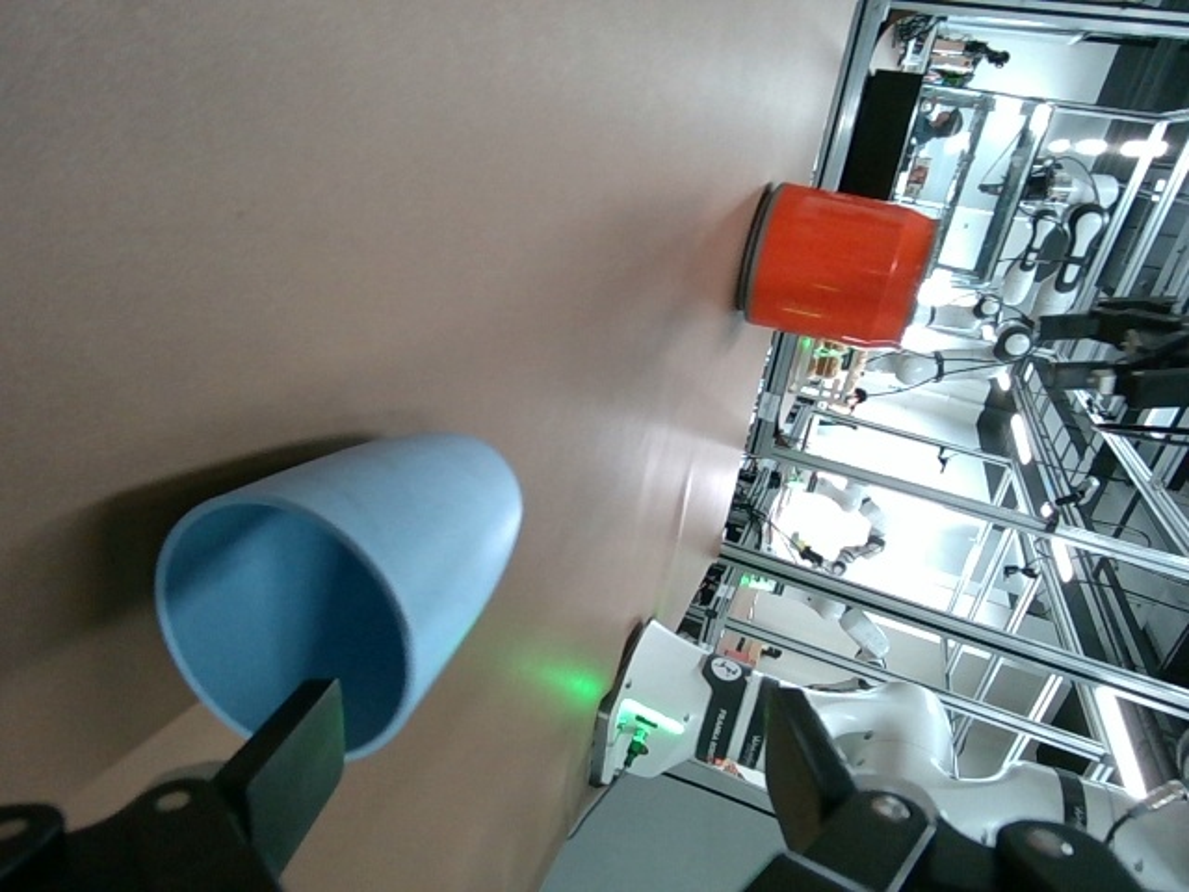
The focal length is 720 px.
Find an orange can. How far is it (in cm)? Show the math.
Position in the image: (836, 264)
Edge pixels: (819, 336), (849, 196)
Size in the image = √((849 − 819)² + (336 − 196)²) = 143 px
True size ≈ 16.5 cm
Distance = focal length × true size / size in the image = 720 × 16.5 / 143 = 83.1 cm
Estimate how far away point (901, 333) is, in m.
0.84
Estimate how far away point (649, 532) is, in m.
0.80
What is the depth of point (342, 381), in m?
0.24
